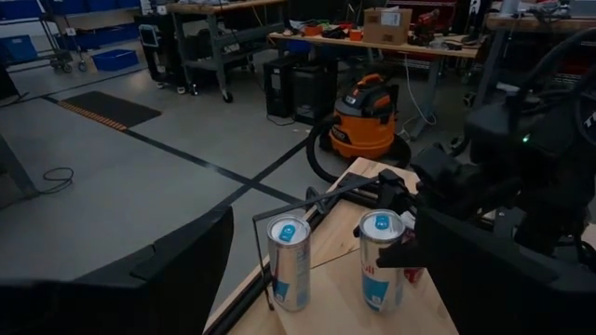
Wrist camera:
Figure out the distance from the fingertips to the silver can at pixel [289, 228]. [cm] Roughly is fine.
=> 27
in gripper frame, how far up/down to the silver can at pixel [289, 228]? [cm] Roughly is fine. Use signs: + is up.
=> -14
